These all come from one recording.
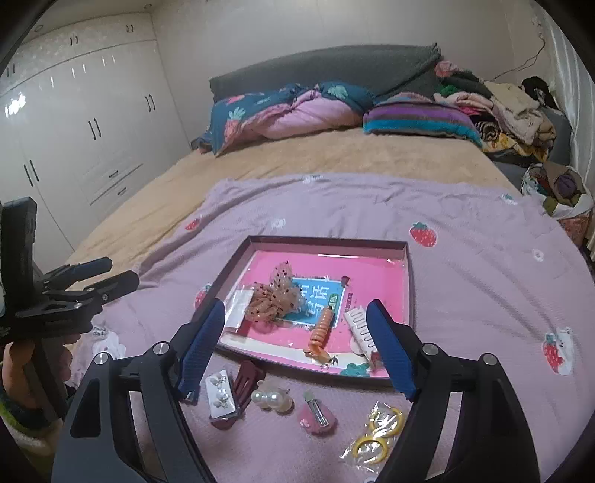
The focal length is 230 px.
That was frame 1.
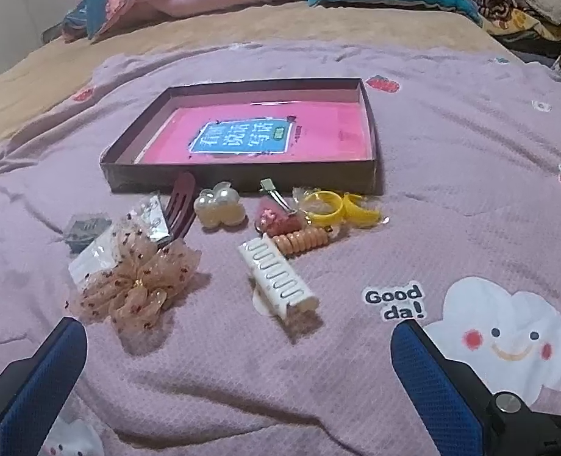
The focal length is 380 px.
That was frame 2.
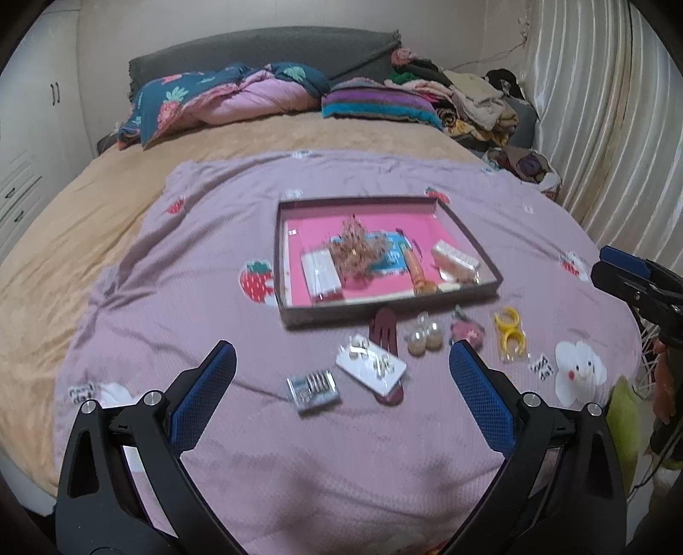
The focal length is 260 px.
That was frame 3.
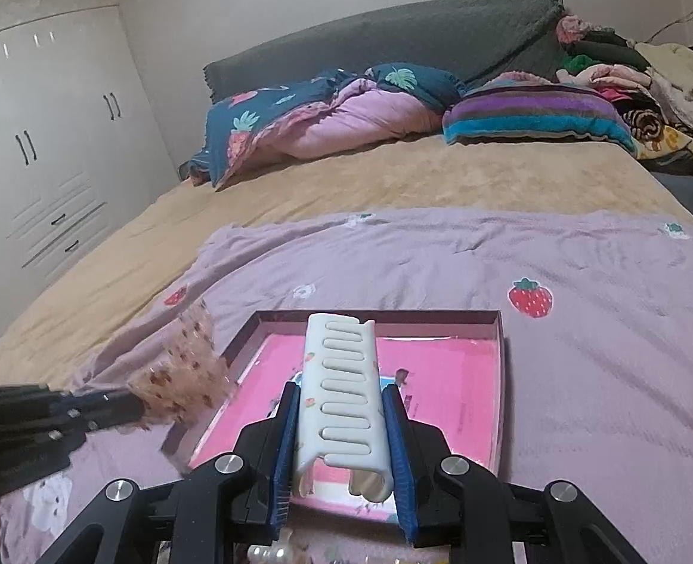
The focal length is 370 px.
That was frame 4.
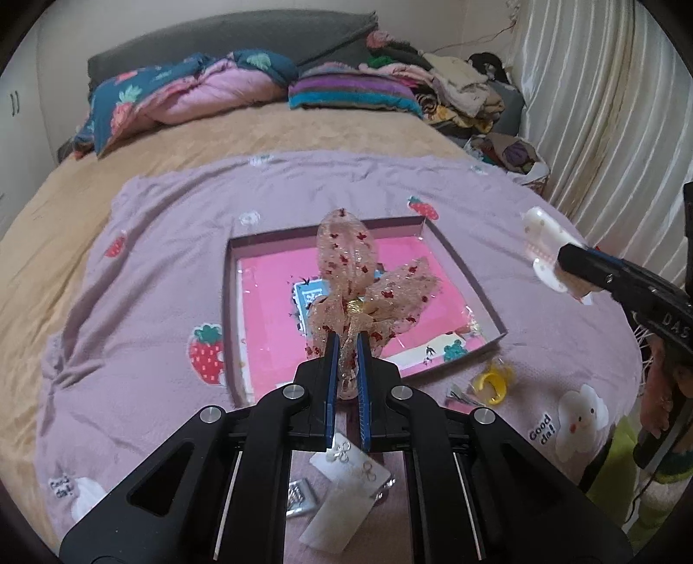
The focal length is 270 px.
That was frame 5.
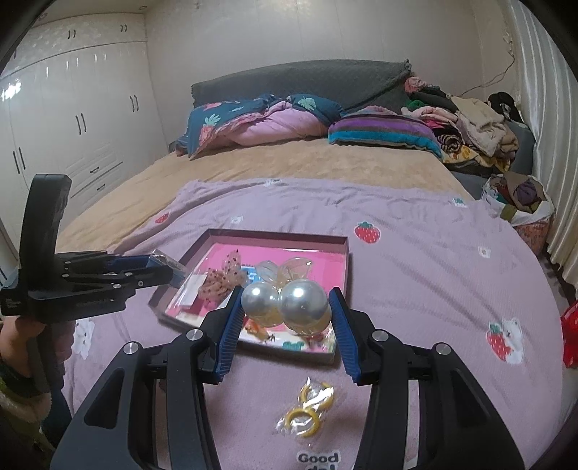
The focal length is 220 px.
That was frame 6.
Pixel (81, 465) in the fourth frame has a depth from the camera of 335mm.
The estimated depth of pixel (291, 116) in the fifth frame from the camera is 859mm.
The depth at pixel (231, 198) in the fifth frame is 437mm.
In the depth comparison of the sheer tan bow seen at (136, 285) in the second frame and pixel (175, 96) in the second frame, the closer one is the sheer tan bow seen at (136, 285) in the second frame.
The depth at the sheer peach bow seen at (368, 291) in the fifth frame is 135mm.
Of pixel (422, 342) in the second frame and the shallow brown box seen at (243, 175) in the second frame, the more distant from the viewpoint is the shallow brown box seen at (243, 175) in the second frame.
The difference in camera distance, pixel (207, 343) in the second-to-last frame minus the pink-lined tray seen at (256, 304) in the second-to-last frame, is -45mm.
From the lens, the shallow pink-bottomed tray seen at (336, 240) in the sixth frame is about 405mm away.
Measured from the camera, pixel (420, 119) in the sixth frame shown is 1142mm away.
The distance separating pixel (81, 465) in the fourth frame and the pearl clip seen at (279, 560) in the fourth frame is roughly 325mm.
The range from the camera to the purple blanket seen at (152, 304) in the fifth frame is 277mm.
